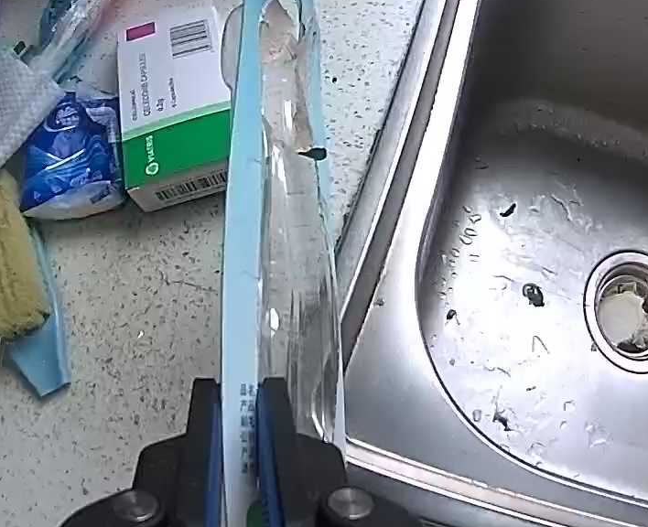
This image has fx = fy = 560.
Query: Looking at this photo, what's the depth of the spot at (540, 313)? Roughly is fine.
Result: 42 centimetres
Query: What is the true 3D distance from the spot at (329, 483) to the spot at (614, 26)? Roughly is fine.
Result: 42 centimetres
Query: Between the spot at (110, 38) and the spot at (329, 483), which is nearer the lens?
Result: the spot at (329, 483)
